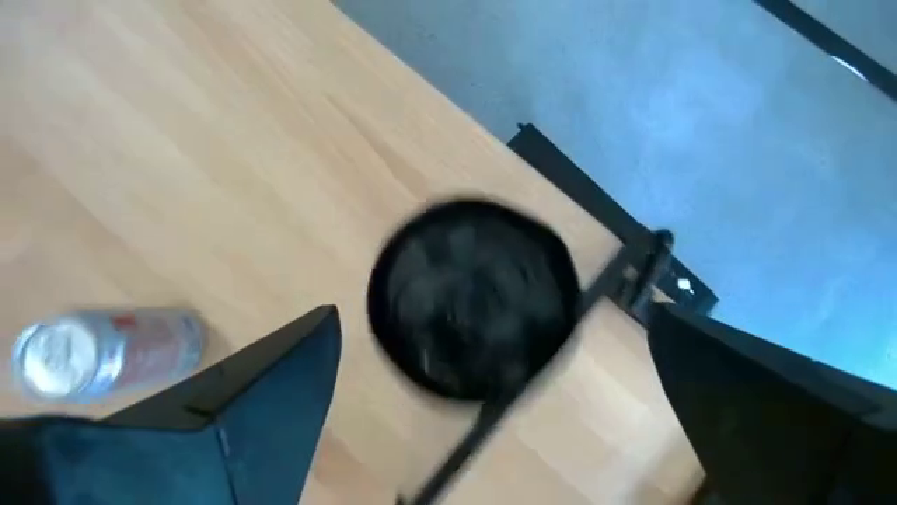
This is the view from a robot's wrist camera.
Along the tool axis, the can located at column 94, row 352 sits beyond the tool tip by 15 cm.
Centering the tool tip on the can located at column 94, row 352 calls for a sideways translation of 23 cm left.
